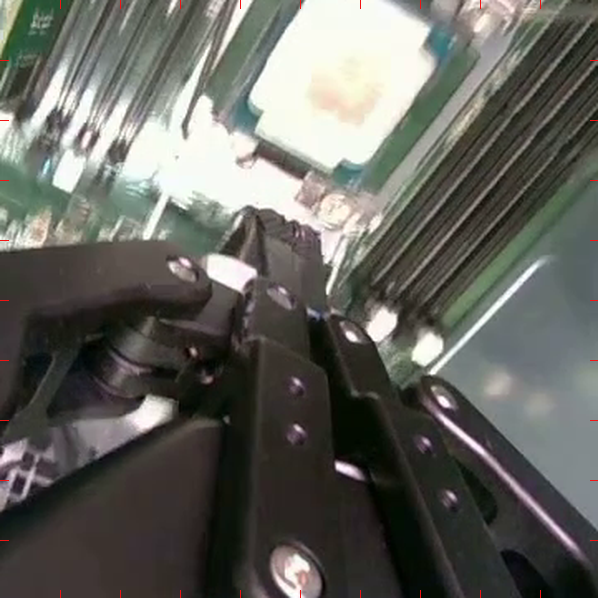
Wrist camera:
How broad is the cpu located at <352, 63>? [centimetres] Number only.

4.2

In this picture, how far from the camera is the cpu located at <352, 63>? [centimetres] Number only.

18.7

